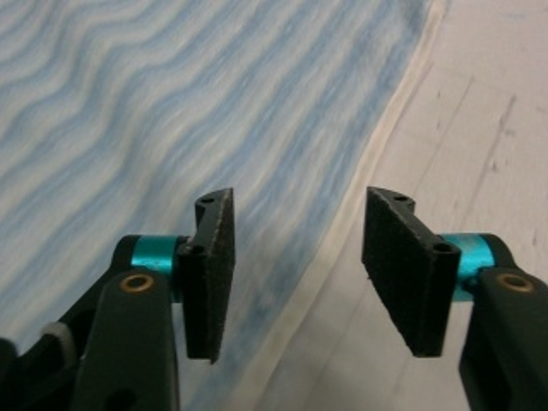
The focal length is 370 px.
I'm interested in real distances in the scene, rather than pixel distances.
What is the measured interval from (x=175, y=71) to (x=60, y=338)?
14.5 cm

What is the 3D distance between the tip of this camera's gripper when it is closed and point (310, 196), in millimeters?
33

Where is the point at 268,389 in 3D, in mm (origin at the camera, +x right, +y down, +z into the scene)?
(-2, 53, 108)

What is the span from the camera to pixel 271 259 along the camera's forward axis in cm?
12.9

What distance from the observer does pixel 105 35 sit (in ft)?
0.617

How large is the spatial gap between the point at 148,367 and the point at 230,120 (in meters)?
0.128

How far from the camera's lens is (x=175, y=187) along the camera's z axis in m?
0.143

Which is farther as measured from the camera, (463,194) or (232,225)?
(463,194)

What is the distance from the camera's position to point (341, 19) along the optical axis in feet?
0.655

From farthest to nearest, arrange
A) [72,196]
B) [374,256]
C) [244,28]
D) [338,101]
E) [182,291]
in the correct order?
[244,28], [338,101], [72,196], [374,256], [182,291]

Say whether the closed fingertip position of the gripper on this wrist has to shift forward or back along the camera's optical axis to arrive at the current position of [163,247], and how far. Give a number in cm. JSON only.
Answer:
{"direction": "back", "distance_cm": 3.6}

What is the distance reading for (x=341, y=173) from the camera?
149mm

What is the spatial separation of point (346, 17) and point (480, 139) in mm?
97

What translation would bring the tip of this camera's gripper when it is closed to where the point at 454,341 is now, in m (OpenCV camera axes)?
(0.049, 0.035, 0.001)

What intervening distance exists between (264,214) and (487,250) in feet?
0.253

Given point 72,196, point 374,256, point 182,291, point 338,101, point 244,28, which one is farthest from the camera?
point 244,28

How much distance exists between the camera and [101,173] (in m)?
0.145

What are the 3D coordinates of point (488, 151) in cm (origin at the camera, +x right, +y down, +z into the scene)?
(8.9, -2.2, 15.6)

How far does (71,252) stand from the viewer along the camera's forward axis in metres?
0.127

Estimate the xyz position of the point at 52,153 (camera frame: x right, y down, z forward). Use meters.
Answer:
(-0.091, -0.022, 0.149)

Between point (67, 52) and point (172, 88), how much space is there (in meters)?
0.061

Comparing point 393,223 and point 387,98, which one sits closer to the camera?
point 393,223

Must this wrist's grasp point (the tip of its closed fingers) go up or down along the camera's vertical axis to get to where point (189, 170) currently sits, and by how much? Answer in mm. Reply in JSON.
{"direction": "up", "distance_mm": 20}

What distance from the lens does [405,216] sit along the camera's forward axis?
0.278 feet

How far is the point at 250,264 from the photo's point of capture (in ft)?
0.420

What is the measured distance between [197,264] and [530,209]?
13.3 cm

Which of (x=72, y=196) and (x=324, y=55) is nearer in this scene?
(x=72, y=196)
